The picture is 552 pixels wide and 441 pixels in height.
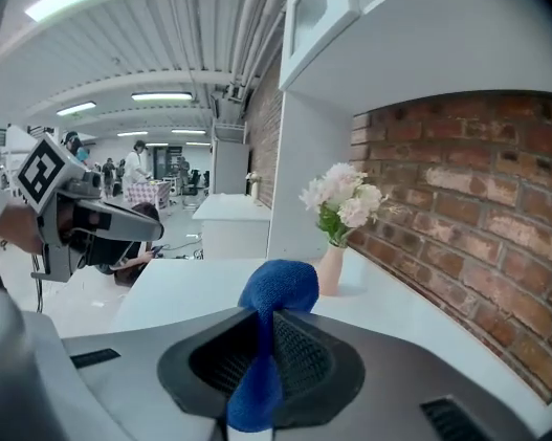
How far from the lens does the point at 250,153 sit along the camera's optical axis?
2.40 meters

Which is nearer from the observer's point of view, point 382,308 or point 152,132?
point 382,308

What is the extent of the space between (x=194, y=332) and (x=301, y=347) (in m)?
0.05

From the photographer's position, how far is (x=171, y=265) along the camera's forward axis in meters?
0.38

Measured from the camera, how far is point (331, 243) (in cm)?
34.7

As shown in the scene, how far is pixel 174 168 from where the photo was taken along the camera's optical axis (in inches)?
154.16

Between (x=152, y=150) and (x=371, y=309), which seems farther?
(x=152, y=150)

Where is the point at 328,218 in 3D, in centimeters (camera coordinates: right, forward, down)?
(9.3, 27.9, -0.4)

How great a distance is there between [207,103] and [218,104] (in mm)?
630

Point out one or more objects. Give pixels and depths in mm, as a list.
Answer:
- blue cloth (281, 285): 105 mm

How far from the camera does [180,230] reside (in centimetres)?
255.5

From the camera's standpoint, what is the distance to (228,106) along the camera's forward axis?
3042 millimetres

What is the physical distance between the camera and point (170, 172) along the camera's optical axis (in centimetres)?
391.3

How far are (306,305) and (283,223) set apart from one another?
0.38 metres

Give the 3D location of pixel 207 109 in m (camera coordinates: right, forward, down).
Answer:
(-1.775, 3.631, -3.018)

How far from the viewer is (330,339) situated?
60 millimetres

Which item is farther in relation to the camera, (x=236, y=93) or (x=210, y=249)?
(x=236, y=93)

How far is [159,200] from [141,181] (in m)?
0.49
